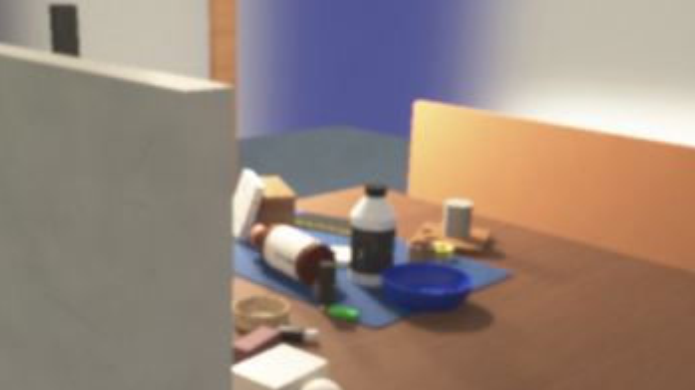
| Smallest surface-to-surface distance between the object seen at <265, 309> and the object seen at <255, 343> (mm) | 22 |
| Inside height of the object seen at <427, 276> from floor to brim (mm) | 27 |
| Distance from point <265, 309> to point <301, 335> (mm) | 102 |
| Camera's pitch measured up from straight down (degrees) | 76 |
